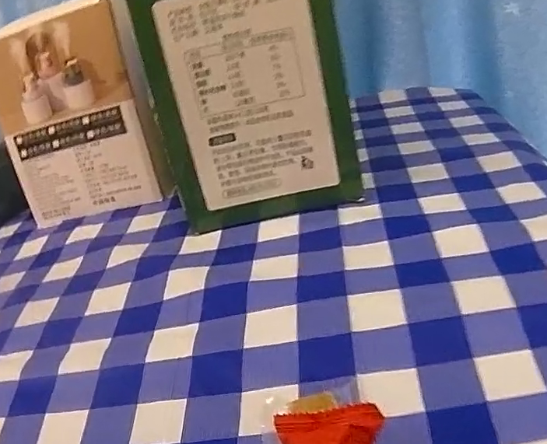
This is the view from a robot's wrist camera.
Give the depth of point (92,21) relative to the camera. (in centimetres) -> About 43.3 centimetres from the camera.
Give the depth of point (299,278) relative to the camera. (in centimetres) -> About 34.2 centimetres from the camera.
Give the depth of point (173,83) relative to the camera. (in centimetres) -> About 37.4 centimetres from the camera.
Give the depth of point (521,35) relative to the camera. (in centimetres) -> About 62.0 centimetres from the camera.
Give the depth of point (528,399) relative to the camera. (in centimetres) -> About 22.7 centimetres from the camera.
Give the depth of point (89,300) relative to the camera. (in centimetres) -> About 37.7 centimetres from the camera.
